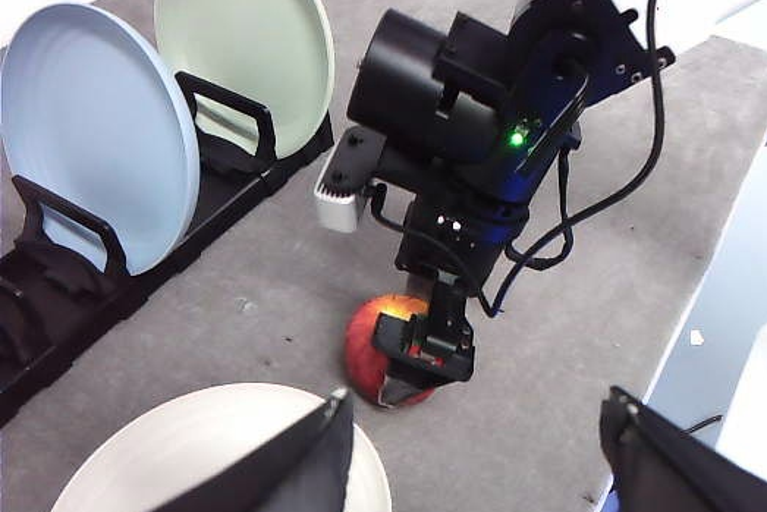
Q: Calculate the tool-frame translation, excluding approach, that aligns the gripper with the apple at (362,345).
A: 3.0 inches left, then 4.9 inches down
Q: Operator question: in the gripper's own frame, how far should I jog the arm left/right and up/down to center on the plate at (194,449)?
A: 7.3 inches left, then 7.3 inches down
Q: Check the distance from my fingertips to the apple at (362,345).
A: 12.4 inches
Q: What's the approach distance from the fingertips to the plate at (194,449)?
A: 10.0 inches
